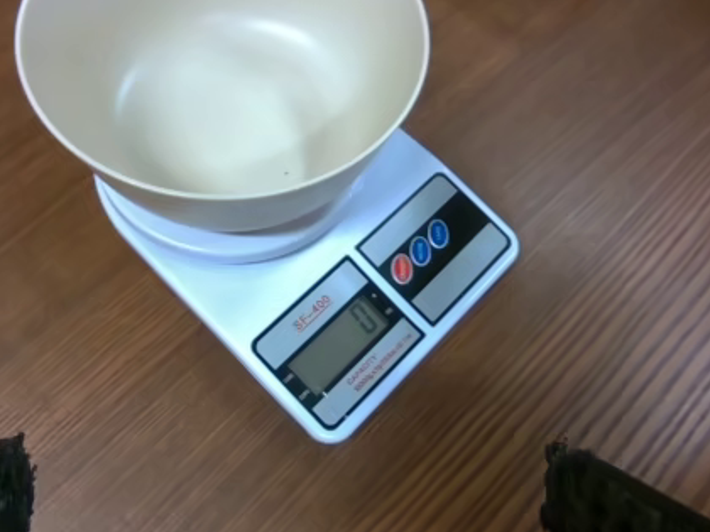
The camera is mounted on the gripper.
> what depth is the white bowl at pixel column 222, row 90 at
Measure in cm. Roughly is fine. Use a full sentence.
The camera sees the white bowl at pixel column 222, row 90 at a depth of 28 centimetres.
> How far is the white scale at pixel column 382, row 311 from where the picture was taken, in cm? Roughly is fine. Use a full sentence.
The white scale at pixel column 382, row 311 lies at roughly 27 centimetres from the camera.
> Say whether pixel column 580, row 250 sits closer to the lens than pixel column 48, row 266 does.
no
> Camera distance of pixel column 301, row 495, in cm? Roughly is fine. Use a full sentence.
Measured from the camera, pixel column 301, row 495 is 25 centimetres away.
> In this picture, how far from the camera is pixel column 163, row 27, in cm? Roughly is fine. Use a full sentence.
The picture puts pixel column 163, row 27 at a depth of 28 centimetres.
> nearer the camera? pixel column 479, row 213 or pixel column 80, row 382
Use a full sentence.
In the depth comparison of pixel column 479, row 213 and pixel column 80, row 382, the closer one is pixel column 80, row 382.
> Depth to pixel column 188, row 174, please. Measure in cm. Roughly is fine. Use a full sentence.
Seen from the camera, pixel column 188, row 174 lies at a depth of 26 centimetres.
